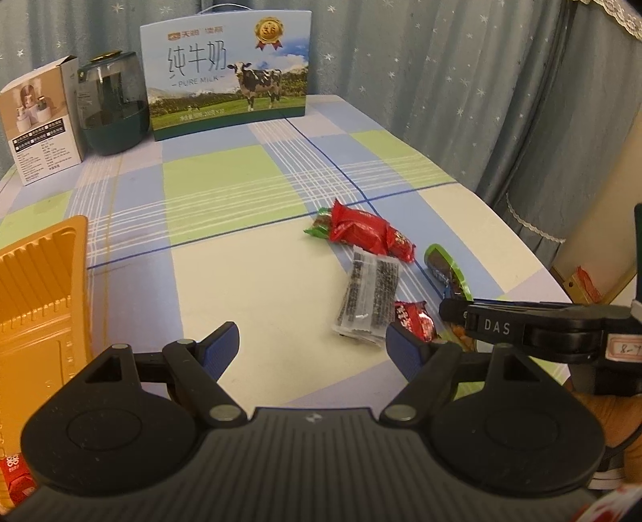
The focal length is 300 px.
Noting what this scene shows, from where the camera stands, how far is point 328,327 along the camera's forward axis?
0.751ft

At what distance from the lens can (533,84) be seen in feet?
2.691

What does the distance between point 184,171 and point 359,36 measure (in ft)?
1.928

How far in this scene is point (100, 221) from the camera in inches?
11.25

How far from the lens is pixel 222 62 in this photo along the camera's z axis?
0.387 meters

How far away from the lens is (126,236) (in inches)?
10.81

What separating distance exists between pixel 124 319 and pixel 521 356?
26.4 centimetres

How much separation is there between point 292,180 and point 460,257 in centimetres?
21.6

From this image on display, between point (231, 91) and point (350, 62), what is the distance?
40.5 centimetres

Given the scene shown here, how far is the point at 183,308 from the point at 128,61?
1.303 feet

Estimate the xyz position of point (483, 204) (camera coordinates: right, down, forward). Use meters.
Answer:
(0.239, -0.071, 0.370)

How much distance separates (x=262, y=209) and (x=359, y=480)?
29.7cm

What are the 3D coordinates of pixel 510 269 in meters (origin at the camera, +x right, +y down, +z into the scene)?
(0.223, 0.016, 0.287)

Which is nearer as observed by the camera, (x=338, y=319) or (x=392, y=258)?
(x=338, y=319)

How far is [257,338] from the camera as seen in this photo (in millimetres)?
217

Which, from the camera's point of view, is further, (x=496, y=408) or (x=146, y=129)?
(x=146, y=129)

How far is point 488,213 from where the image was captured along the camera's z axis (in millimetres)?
354

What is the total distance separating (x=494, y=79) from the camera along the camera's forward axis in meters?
0.776

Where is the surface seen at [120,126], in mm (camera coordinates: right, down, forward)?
(-305, -202, 370)

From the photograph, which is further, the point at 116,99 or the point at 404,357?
the point at 116,99

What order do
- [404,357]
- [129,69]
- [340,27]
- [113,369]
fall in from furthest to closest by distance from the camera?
1. [340,27]
2. [129,69]
3. [404,357]
4. [113,369]

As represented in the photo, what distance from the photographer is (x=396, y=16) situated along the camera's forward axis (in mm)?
572

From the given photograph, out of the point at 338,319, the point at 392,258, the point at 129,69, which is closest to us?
the point at 338,319
